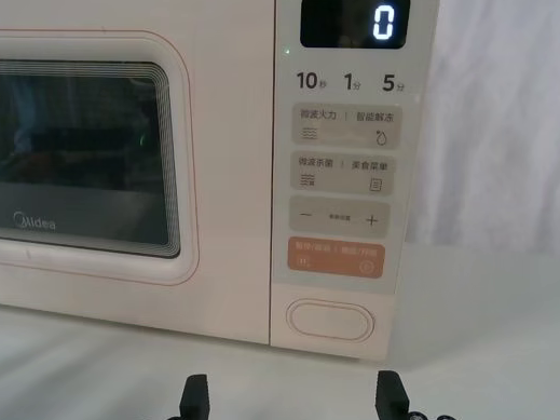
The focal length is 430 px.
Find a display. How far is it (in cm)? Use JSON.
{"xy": [356, 23], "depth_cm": 20.5}
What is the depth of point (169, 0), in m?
0.220
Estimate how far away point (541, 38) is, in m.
0.455
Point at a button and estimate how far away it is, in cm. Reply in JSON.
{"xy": [329, 321], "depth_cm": 27.7}
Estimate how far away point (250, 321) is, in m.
0.290
